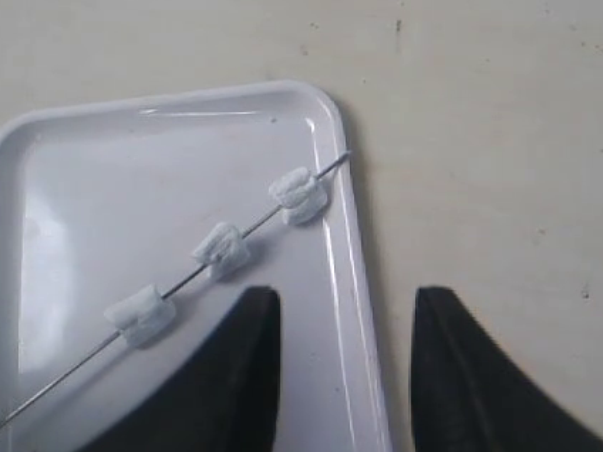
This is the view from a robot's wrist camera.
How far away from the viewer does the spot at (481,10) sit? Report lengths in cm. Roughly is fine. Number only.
41
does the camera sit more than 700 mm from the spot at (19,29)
no
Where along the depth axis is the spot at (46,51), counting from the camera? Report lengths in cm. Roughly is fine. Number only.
42
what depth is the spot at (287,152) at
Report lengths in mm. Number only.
393
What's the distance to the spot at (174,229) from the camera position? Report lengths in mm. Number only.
387
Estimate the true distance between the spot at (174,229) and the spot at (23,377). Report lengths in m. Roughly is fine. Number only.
0.10
